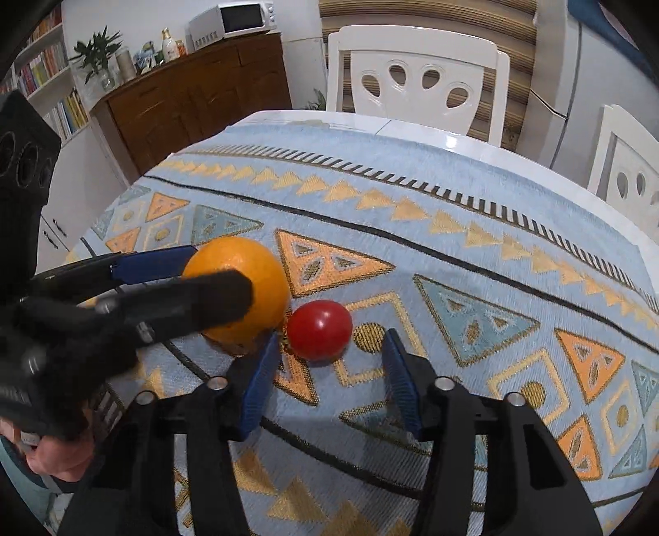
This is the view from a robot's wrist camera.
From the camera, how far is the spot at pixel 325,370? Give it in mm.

120 millimetres

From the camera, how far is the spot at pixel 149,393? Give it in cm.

6 centimetres

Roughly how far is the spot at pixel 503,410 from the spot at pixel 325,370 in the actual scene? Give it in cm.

8 centimetres

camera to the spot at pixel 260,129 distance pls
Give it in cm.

33 centimetres

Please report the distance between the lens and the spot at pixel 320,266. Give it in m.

0.16 metres

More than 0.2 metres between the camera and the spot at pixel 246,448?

no

